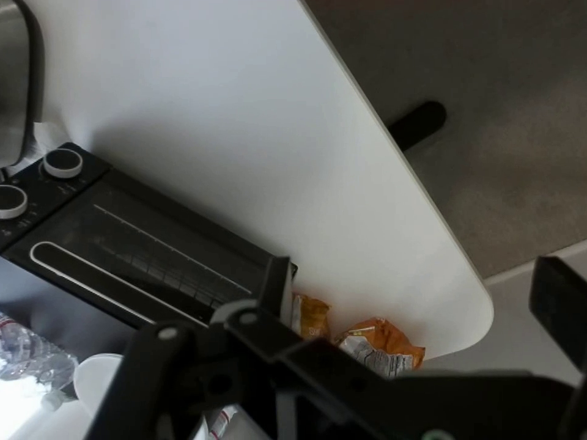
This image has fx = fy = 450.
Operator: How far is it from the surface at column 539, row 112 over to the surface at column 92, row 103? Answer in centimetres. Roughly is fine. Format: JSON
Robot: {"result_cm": 104}
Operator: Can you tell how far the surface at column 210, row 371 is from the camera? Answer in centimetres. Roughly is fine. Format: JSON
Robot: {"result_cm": 11}
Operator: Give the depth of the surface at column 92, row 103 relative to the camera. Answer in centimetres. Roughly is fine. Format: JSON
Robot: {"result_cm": 62}
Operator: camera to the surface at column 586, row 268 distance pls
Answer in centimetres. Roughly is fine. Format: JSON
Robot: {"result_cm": 118}
